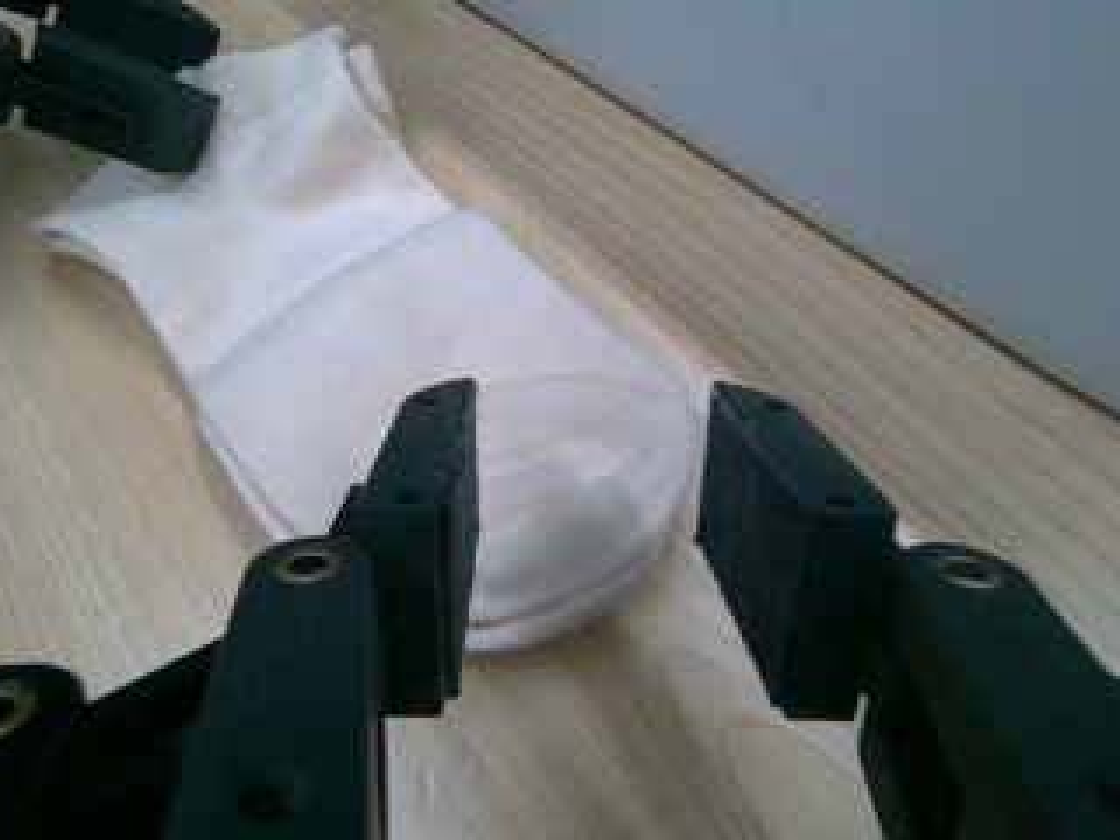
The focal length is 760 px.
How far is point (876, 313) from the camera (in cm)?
16.2
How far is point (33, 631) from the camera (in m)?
0.147
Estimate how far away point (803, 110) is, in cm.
15.3
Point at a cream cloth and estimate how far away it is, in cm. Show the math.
Pixel: (337, 292)
Opposite edges: (241, 491), (510, 241)
Size in the image = √((510 − 241)² + (491 − 241)²) = 367 px
Actual size ≈ 8.1 cm
Depth = focal length × actual size ÷ size in the image = 760 × 8.1 ÷ 367 = 16.8 cm
